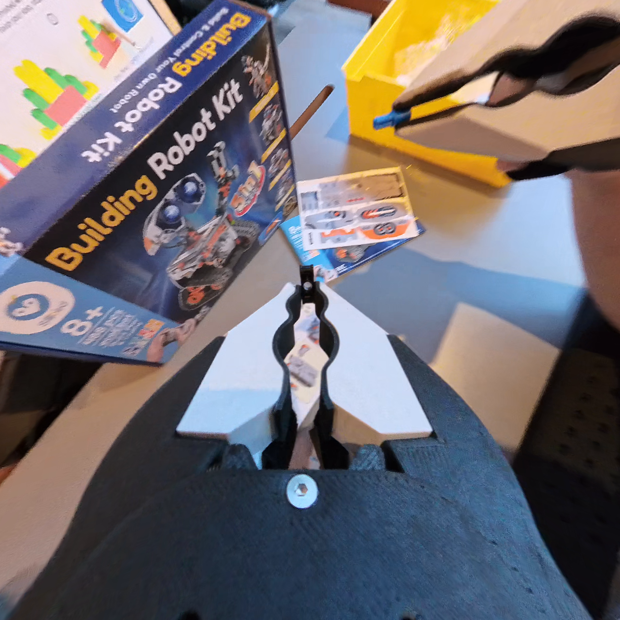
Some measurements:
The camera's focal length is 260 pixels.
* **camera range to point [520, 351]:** 32.5 centimetres.
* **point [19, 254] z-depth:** 16.1 centimetres.
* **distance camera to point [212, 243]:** 29.9 centimetres.
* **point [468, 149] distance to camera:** 11.4 centimetres.
